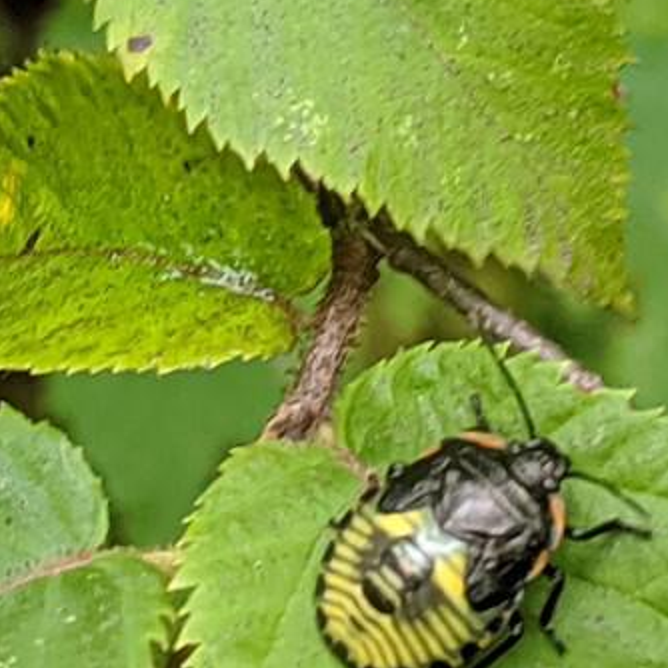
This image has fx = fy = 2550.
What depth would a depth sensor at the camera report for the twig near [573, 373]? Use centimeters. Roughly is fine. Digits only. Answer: 10
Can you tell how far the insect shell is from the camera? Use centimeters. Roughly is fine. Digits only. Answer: 9
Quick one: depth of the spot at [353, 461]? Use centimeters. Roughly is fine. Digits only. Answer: 9
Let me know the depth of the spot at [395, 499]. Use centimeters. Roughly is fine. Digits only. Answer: 9
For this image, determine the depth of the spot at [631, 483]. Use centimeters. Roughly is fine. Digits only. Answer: 9
